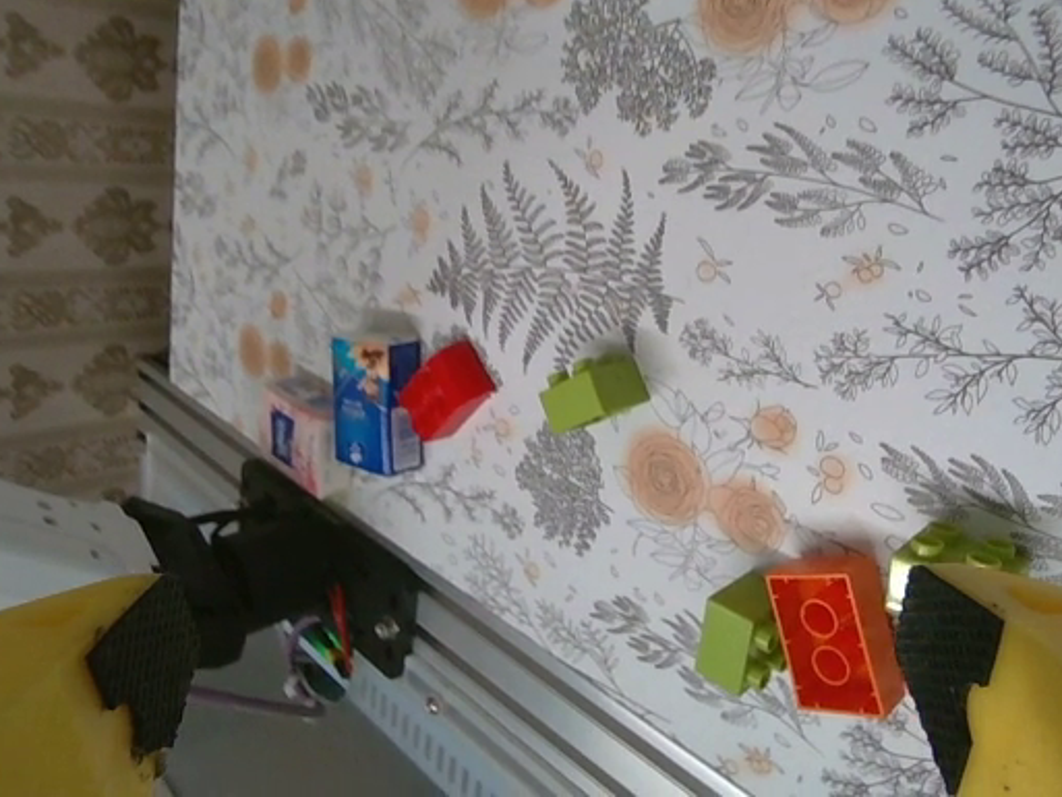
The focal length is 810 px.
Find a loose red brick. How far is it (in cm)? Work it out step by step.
Location: (450, 390)
Endpoints: (413, 424), (480, 356)
Span in pixels = sqrt((480 - 413)**2 + (424 - 356)**2) = 95 px
True span ~ 5.1 cm
Depth = focal length * true span / span in pixels = 810 * 5.1 / 95 = 43.5 cm
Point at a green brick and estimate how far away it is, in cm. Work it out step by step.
Location: (595, 392)
Endpoints: (542, 409), (641, 372)
Span in pixels = sqrt((641 - 542)**2 + (409 - 372)**2) = 106 px
True span ~ 4.5 cm
Depth = focal length * true span / span in pixels = 810 * 4.5 / 106 = 34.4 cm
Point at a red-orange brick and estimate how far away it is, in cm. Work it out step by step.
Location: (833, 636)
Endpoints: (818, 558), (852, 716)
Span in pixels = sqrt((852 - 818)**2 + (716 - 558)**2) = 162 px
True span ~ 5.2 cm
Depth = focal length * true span / span in pixels = 810 * 5.2 / 162 = 26.0 cm
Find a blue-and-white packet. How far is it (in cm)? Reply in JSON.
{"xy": [373, 400], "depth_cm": 43.9}
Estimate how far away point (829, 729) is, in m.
0.30
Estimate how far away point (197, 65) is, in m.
0.61
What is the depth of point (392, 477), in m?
0.44
